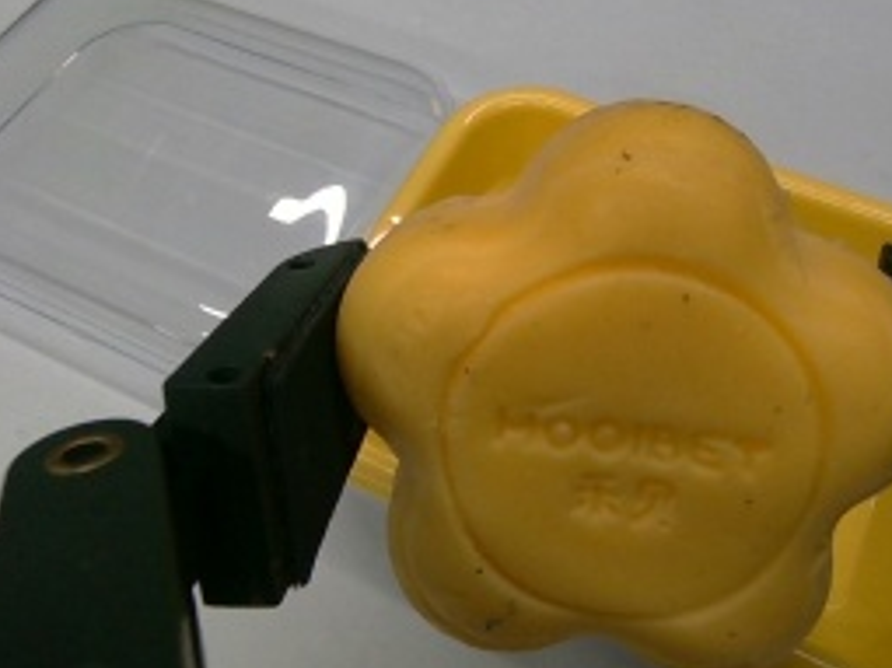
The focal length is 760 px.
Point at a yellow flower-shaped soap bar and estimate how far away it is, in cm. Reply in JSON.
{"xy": [641, 368], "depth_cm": 6.6}
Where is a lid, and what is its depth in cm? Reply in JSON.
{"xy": [166, 141], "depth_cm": 21.2}
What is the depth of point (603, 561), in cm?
6.9
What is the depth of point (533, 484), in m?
0.068
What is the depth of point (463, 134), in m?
0.165
